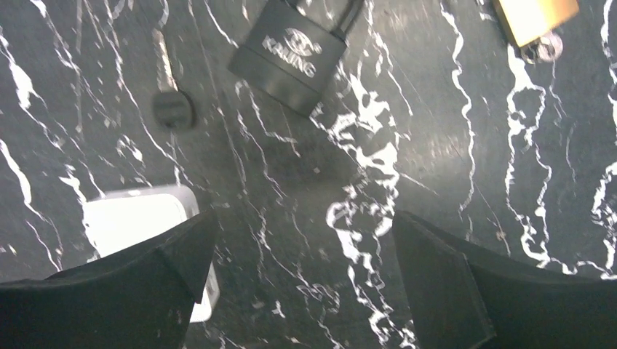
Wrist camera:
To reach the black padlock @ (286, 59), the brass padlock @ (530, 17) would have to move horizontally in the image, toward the left.
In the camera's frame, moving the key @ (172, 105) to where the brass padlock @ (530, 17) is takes 9 inches right, 2 inches up and 1 inch back.
